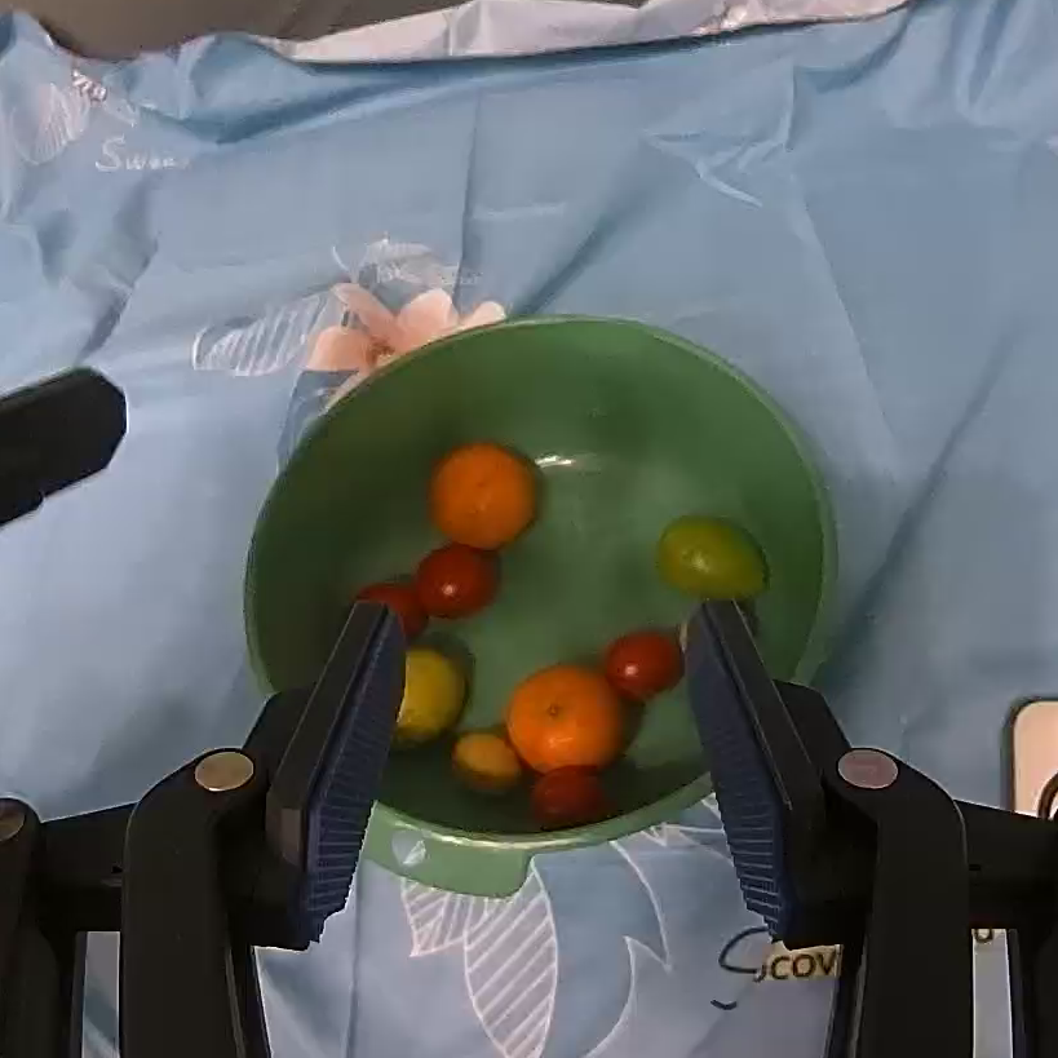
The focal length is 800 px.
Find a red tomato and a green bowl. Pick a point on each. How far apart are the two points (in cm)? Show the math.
Red tomato: pixel (459, 580), depth ≈ 31.5 cm
Green bowl: pixel (645, 429), depth ≈ 33.3 cm
Offset across the image ≈ 9.8 cm
Depth offset = 33.3 - 31.5 = 1.8 cm
Distance = √(offset across the image² + depth offset²) = √(9.8² + 1.8²) = 10.0 cm
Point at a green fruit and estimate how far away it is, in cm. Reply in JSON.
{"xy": [702, 557], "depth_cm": 30.0}
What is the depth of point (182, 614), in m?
0.344
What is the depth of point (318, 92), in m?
0.587
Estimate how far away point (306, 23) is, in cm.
56.4
